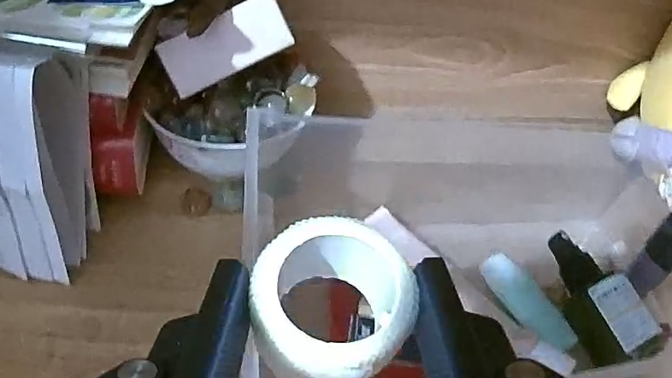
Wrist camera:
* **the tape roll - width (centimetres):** 4.0
